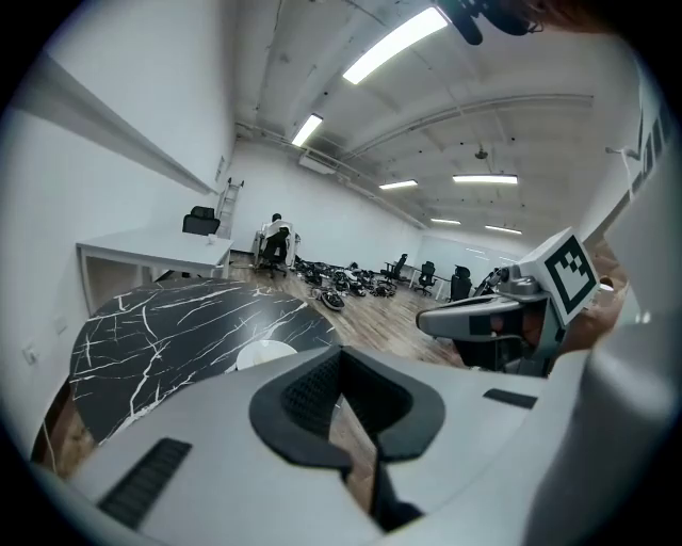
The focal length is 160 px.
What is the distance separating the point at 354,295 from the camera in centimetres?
322.4

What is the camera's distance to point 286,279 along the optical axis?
3033mm

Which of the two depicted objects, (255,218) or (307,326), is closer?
(307,326)

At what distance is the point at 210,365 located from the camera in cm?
26.3

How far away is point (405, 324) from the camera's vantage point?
2.446m

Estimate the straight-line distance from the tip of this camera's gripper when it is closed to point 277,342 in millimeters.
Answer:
379

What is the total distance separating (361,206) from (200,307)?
5.362 meters

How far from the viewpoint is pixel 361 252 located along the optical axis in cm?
549.7

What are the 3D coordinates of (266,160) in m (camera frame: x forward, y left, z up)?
(3.610, 1.973, 2.919)

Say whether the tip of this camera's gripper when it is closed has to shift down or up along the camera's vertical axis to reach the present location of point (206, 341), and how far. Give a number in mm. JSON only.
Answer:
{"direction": "down", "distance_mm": 131}

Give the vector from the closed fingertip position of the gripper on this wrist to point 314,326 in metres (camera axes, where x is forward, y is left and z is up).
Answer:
(0.447, 0.101, -0.155)

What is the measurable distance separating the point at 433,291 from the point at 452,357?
12.099 ft

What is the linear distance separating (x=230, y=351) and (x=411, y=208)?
680.7 centimetres

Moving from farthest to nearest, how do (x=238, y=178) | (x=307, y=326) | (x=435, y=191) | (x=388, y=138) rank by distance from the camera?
(x=435, y=191)
(x=238, y=178)
(x=388, y=138)
(x=307, y=326)

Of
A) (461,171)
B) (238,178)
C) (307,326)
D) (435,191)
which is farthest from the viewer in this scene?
(435,191)

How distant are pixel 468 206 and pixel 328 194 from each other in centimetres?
472.4

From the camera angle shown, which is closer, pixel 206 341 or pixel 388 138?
pixel 206 341

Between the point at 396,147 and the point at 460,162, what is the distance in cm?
152.6

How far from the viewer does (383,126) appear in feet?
7.983

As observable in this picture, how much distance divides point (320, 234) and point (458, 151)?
4.091 metres

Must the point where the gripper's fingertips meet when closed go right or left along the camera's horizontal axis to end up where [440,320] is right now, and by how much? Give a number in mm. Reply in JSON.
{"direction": "right", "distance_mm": 94}

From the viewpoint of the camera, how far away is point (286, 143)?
10.976 feet

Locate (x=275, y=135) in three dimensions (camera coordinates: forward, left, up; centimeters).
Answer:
(310.9, 159.3, 326.7)

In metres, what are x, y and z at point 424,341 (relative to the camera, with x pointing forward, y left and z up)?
(2.013, -1.189, -1.029)

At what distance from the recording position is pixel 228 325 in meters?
0.408

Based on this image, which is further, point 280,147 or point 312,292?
point 280,147

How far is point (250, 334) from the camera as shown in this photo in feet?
1.353
